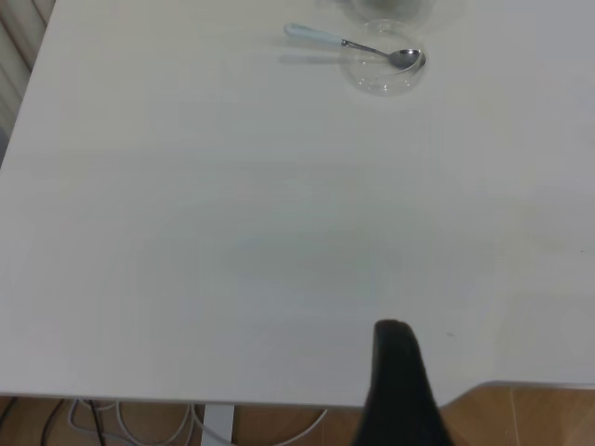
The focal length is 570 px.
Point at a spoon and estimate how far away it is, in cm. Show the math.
Location: (402, 59)
Edge pixels: (286, 33), (424, 63)
Apparent span = sqrt((424 - 286)^2 + (63 - 33)^2) = 141 px
True span ≈ 14.8 cm
Depth = focal length * true span / apparent span = 570 * 14.8 / 141 = 59.8 cm
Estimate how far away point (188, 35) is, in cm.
61.2
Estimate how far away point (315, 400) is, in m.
0.45
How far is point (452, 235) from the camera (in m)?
0.51
